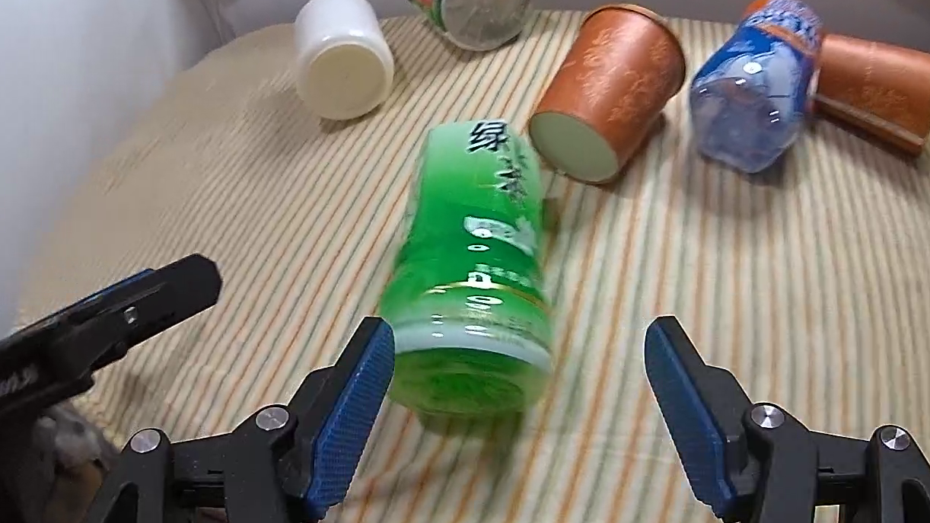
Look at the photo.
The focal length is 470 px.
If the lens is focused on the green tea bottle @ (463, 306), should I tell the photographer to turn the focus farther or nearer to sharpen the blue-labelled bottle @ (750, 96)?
farther
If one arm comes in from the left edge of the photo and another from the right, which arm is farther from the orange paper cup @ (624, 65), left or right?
left
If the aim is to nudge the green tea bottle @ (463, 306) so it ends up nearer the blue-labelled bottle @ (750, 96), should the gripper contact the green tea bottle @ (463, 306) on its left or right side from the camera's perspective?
left
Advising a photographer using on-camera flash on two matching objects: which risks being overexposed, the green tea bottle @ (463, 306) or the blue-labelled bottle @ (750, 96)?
the green tea bottle
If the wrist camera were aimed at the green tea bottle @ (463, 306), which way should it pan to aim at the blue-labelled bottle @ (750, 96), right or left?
right
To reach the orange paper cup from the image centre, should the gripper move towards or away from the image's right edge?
towards
